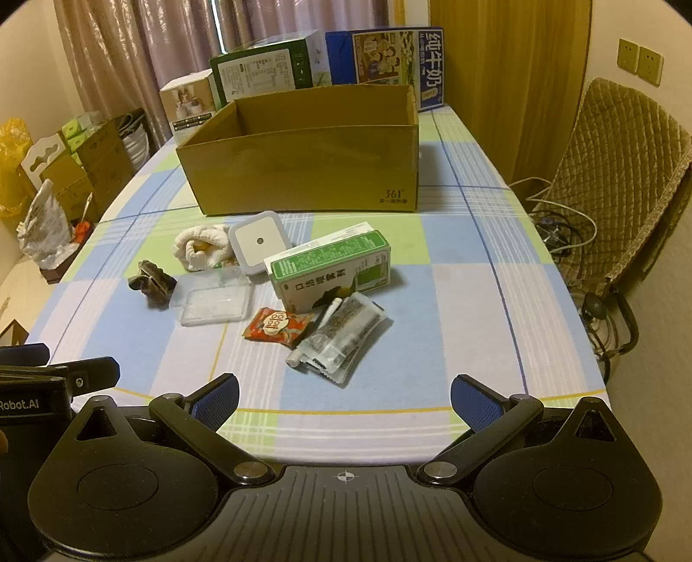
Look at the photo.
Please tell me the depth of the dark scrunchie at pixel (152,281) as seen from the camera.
From where the picture was taken, the dark scrunchie at pixel (152,281) is about 0.334 m away.

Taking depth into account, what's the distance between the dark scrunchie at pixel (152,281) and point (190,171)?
Going straight from the dark scrunchie at pixel (152,281) to point (190,171) covers 0.181 m.

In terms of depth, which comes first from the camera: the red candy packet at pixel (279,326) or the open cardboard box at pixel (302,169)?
In the depth comparison of the red candy packet at pixel (279,326) and the open cardboard box at pixel (302,169), the closer one is the red candy packet.

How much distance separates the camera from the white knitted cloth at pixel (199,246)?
The camera is separated from the white knitted cloth at pixel (199,246) by 0.374 m.

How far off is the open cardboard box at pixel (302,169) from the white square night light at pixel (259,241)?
Taking depth into account, the white square night light at pixel (259,241) and the open cardboard box at pixel (302,169) are 0.116 m apart.

